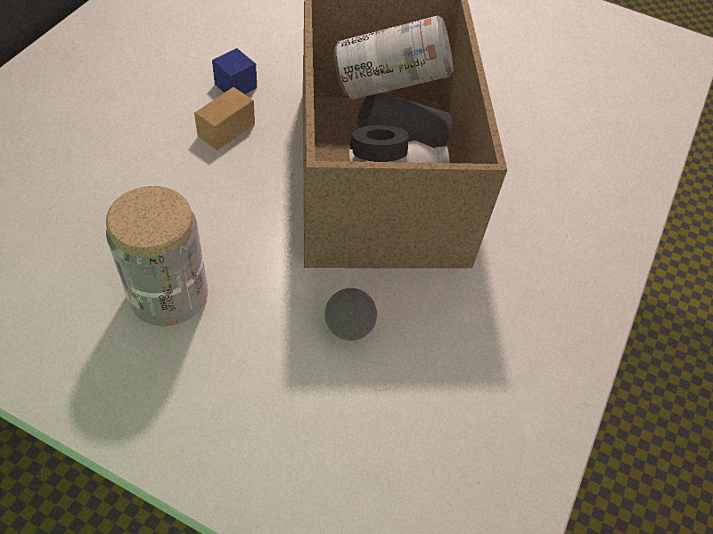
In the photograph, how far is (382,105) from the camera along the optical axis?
82.1 cm

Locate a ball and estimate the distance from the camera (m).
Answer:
(350,314), 0.739 m

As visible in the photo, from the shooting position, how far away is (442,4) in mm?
889

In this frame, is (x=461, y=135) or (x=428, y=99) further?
(x=428, y=99)

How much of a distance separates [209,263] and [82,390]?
197 millimetres

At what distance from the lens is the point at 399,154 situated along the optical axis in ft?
2.471

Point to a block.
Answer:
(234, 72)

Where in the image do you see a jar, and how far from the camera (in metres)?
[158, 254], 0.672 metres

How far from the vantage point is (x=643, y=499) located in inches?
53.42

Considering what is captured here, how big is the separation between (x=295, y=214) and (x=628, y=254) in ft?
1.358

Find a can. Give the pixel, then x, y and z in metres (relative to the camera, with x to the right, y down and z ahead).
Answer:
(394, 58), at (0.041, -0.225, 0.768)

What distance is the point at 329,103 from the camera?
3.263 feet

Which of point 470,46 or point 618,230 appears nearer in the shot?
point 470,46

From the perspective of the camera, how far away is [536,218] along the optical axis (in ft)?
2.965

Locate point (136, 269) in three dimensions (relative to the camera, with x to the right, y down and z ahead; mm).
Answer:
(-210, 2, 683)

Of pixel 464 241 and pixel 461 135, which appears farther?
pixel 461 135

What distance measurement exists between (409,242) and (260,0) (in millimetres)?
551

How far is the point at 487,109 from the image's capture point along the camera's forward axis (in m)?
0.763

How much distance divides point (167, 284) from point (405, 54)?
348mm

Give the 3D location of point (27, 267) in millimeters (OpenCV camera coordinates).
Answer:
(-371, 1, 805)

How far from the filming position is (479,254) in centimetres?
86.4
